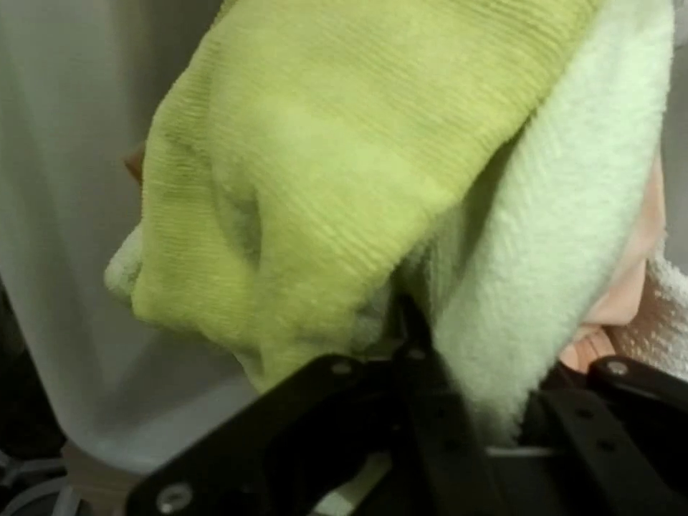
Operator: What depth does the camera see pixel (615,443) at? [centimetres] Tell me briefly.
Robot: The range from the camera to pixel (615,443) is 8.9 cm.
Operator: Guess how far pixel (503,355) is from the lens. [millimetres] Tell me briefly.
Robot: Looking through the camera, pixel (503,355) is about 114 mm away.
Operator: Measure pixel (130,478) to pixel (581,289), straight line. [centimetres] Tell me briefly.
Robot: Pixel (130,478) and pixel (581,289) are 106.3 cm apart.
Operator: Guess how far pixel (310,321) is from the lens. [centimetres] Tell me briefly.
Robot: The distance from the camera to pixel (310,321) is 11.9 cm.
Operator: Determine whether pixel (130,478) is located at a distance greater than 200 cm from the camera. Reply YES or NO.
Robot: NO.
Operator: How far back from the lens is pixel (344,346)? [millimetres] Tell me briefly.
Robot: Relative to the camera, pixel (344,346) sits at a depth of 127 mm.
